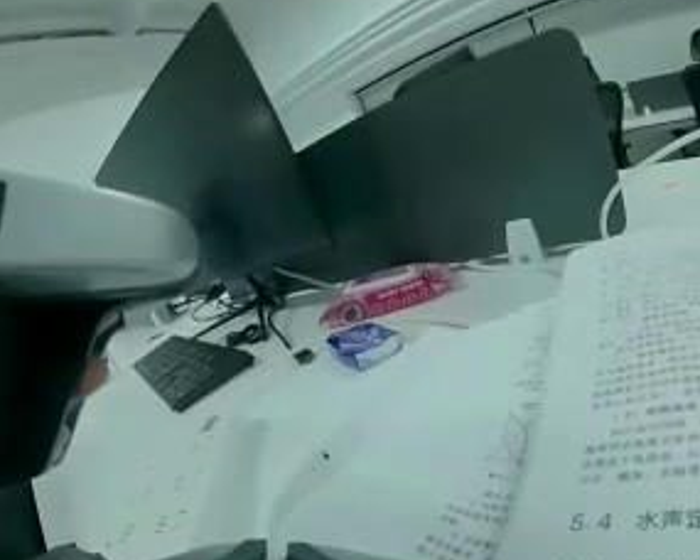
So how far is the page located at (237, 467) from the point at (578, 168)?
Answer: 47.2cm
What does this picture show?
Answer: It shows a cluttered white desk with printed pages, a black keyboard, cables, a pink package and a small blue packet in front of a dark partition.
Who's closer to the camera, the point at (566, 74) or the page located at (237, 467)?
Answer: the page located at (237, 467)
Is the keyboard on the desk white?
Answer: No, it's black.
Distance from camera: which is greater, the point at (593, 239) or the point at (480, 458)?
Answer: the point at (593, 239)
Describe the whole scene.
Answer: A wide, tilted view shows a white desk in what looks like an office, with printed pages in the foreground, some bearing Chinese text. Behind them are a black keyboard, tangled cables, a pink package and a blue and white packet, with large dark panels standing at the back. A grey and black object blocks part of the left side, and chairs can be seen in the background on the right.
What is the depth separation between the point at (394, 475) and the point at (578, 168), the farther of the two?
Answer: 20.6cm
